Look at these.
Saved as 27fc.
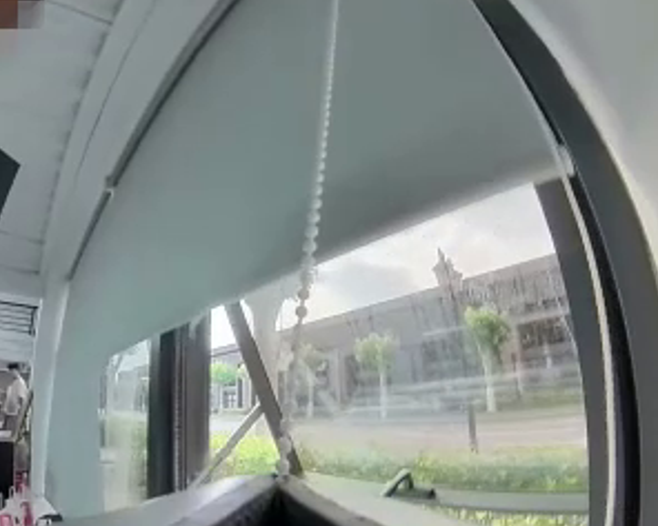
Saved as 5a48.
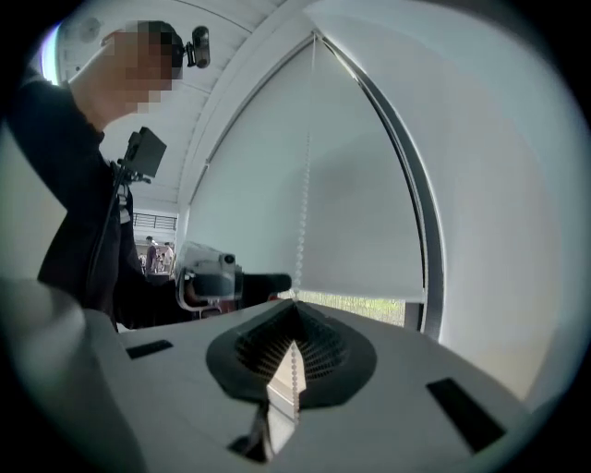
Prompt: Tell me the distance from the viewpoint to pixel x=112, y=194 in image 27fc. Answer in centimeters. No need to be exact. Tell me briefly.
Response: The depth is 165 cm.

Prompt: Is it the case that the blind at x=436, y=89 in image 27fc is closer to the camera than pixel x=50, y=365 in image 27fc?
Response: yes

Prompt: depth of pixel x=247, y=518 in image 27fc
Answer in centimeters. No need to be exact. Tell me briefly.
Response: 8 cm, roughly.

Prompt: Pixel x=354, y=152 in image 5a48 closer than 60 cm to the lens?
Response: yes

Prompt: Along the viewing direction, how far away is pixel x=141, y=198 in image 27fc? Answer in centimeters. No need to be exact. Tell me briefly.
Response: Maybe 118 cm.

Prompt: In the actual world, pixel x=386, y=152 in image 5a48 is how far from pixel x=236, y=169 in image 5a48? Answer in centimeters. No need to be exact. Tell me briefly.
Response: roughly 84 cm

